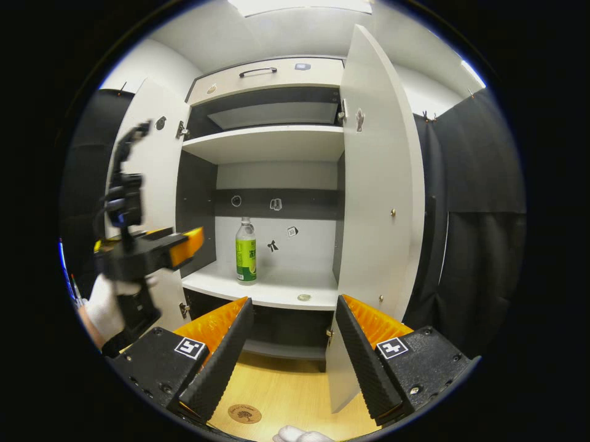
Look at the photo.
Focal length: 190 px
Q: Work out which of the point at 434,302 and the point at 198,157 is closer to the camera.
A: The point at 198,157
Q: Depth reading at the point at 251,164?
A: 27.4 inches
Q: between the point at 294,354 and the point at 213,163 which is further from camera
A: The point at 213,163
